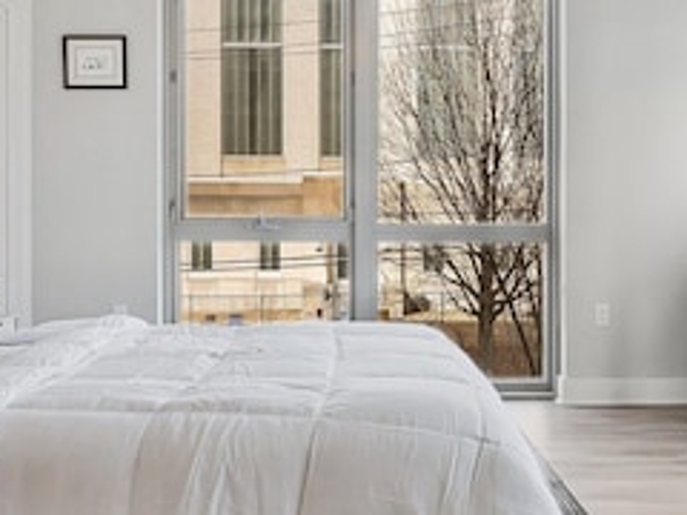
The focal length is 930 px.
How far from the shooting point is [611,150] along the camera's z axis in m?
4.74

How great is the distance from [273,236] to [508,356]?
1431 mm

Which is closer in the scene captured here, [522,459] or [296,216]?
[522,459]

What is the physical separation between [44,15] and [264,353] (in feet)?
9.10

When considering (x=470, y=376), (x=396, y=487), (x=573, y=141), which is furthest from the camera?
(x=573, y=141)

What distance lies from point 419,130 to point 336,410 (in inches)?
124

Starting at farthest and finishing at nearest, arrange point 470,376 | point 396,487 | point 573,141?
point 573,141, point 470,376, point 396,487

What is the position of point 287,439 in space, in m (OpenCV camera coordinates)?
(-0.11, 0.37, 1.90)

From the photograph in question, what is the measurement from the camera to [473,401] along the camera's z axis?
2.11m

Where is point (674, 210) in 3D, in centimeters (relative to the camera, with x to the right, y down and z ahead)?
(173, -25, 476)

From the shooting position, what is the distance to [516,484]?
6.16 feet

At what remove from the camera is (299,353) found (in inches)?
106

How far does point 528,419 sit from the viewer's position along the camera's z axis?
4.49 metres

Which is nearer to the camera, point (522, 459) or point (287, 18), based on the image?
point (522, 459)

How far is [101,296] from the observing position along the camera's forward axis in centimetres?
479

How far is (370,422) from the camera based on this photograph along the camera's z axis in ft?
6.35

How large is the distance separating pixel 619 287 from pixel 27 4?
3326 millimetres

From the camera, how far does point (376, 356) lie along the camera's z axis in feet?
8.63

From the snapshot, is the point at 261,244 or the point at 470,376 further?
the point at 261,244

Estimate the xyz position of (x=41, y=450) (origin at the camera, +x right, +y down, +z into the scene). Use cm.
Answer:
(-60, 38, 188)

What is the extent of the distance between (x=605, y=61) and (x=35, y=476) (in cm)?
376

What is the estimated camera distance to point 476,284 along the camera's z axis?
197 inches

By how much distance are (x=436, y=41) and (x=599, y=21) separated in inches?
33.6
